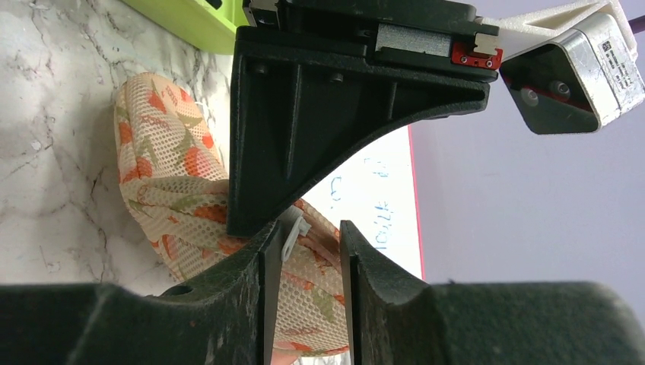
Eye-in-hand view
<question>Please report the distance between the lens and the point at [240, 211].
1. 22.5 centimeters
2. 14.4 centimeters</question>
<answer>2. 14.4 centimeters</answer>
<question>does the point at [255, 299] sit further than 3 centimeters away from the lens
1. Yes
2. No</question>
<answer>1. Yes</answer>
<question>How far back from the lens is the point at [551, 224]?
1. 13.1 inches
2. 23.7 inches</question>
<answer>2. 23.7 inches</answer>
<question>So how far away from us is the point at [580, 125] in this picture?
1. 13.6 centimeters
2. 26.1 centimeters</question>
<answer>1. 13.6 centimeters</answer>
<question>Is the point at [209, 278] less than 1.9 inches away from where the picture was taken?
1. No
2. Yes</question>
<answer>1. No</answer>
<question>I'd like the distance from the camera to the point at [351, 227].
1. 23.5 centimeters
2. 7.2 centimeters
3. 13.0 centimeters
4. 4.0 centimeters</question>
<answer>3. 13.0 centimeters</answer>
